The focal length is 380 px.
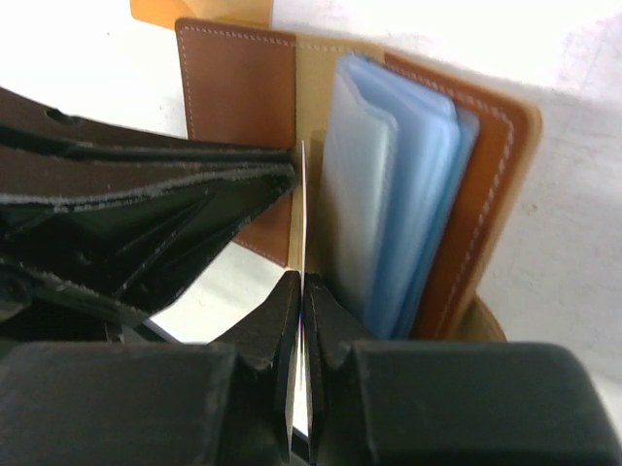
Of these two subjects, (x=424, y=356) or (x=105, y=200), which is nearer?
(x=424, y=356)

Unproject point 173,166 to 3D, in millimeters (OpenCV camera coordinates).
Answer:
(-44, -21, 125)

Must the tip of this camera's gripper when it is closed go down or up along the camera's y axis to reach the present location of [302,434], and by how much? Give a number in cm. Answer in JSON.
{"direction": "down", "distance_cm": 11.5}

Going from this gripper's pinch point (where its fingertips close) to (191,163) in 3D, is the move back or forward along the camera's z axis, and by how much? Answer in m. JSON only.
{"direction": "back", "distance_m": 0.019}

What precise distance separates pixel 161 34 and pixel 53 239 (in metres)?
0.113

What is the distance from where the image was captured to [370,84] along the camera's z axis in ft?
0.353

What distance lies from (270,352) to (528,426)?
0.163 ft

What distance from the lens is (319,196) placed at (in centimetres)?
14.3

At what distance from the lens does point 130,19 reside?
184 mm

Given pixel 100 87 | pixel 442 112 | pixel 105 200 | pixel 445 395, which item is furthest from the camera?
pixel 100 87

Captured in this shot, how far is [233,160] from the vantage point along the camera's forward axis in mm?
138

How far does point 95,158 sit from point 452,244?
0.108 meters

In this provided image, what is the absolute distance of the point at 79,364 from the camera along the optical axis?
3.2cm

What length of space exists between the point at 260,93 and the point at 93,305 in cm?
9.8

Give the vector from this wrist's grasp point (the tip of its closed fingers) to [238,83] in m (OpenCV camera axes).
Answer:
(-0.025, -0.078, 0.004)

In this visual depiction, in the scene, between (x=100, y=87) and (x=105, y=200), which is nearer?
(x=105, y=200)

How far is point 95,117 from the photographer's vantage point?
0.239m

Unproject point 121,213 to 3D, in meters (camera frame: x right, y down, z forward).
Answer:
(-0.059, -0.006, 0.121)

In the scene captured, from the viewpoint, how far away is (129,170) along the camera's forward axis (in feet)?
0.381

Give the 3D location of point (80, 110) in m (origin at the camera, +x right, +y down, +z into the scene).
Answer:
(-0.149, -0.079, 0.246)

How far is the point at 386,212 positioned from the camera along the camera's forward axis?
100 mm

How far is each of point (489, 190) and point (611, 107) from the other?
0.038 meters

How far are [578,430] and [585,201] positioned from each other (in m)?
0.099

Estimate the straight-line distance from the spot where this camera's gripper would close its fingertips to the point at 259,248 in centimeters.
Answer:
5.2

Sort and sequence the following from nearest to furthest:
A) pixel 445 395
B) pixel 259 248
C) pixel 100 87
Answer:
pixel 445 395 < pixel 259 248 < pixel 100 87

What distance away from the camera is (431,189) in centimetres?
9.1

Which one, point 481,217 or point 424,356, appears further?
point 481,217
